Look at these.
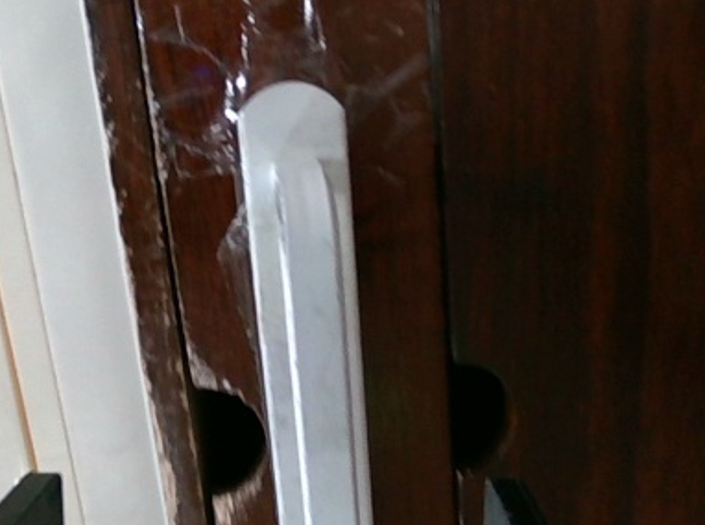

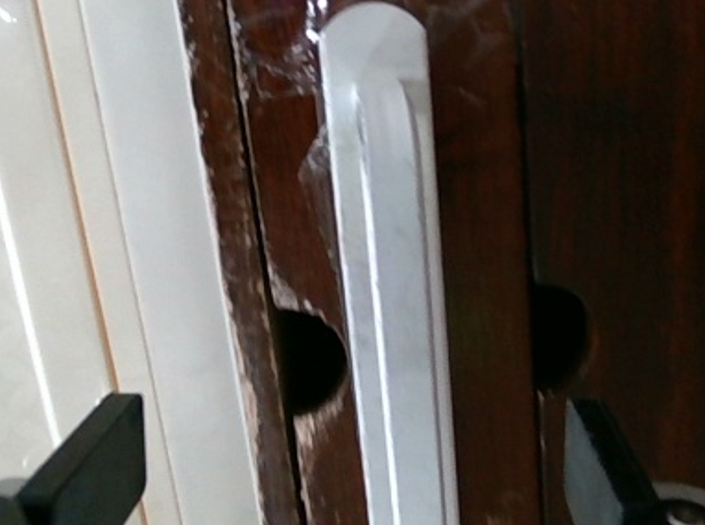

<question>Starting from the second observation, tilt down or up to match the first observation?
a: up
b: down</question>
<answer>a</answer>
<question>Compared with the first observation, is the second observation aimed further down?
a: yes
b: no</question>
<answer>a</answer>
